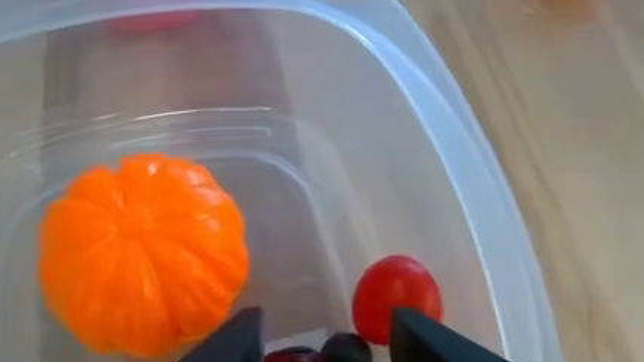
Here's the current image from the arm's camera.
Keeping the gripper fixed, to line up with it the orange fruit located at (143, 253) would have to be pushed in this view to the right.
Gripper direction (vertical, image) to get closer to the orange fruit located at (143, 253): up.
